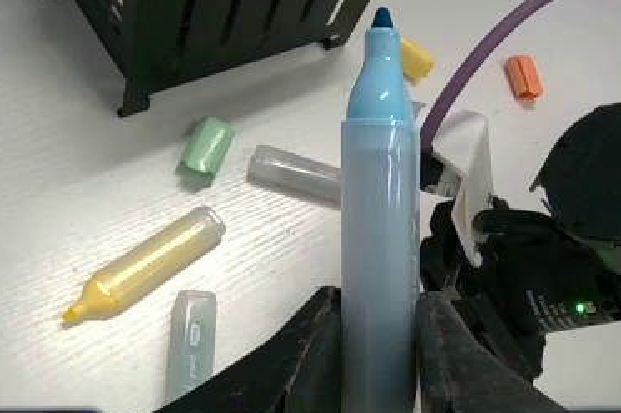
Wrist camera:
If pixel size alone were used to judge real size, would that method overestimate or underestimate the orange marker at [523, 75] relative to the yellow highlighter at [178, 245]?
underestimate
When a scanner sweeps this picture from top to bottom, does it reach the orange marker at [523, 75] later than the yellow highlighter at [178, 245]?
no
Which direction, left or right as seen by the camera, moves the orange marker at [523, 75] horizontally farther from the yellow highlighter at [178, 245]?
right
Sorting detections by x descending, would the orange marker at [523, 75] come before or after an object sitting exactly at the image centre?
before
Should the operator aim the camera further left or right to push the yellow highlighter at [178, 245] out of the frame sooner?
right
